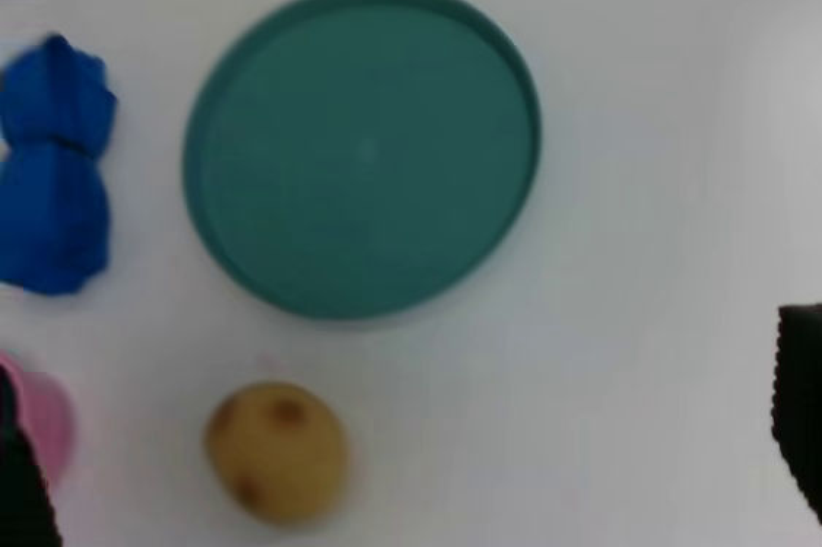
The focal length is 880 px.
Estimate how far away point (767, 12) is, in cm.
52.5
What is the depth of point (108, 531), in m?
0.471
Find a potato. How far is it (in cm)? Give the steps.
Location: (275, 454)
Endpoints: (240, 390), (323, 515)
Apparent size = √((323 - 240)² + (515 - 390)²) = 150 px
Actual size ≈ 7.5 cm
Distance = focal length × actual size / apparent size = 880 × 7.5 / 150 = 44.0 cm
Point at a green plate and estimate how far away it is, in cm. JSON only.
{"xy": [362, 148], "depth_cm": 53.9}
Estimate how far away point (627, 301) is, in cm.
46.4
